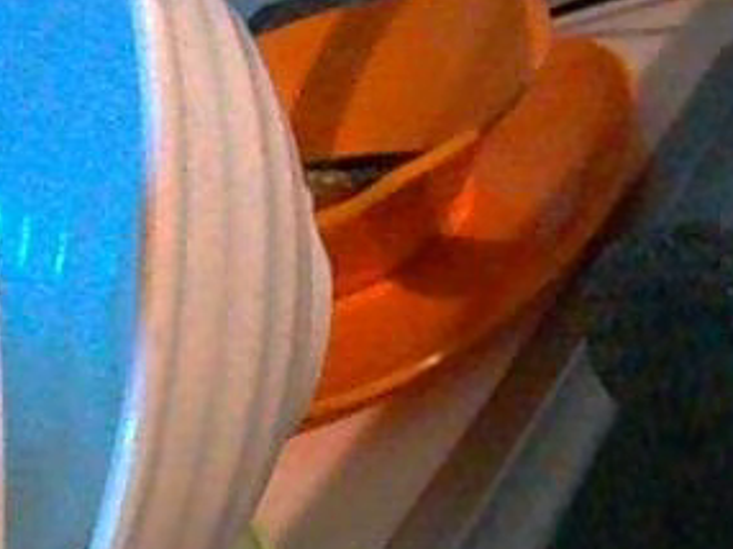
Which one is deeper in the image, the spot at x=731, y=452 or the spot at x=316, y=522?
1. the spot at x=731, y=452
2. the spot at x=316, y=522
2
Which one is deeper in the image, the spot at x=360, y=401 or the spot at x=70, y=14?
1. the spot at x=70, y=14
2. the spot at x=360, y=401
2
Which one is deeper in the image, the spot at x=134, y=404 or the spot at x=424, y=209?
1. the spot at x=134, y=404
2. the spot at x=424, y=209
2
From the camera's point of view, is the spot at x=716, y=150 more than 5.8 in away?
1. Yes
2. No
1
Tell me the distance between the spot at x=716, y=150 and the spot at x=316, y=522.
1. 4 in
2. 1 in
3. 2 in
4. 7 in
4
How far off is the spot at x=70, y=14 from the spot at x=360, y=401?
1. 8 in
2. 6 in
2
Between the spot at x=134, y=404 and the spot at x=731, y=452, how far is it?
1. 1 in
2. 3 in
3. 6 in
2
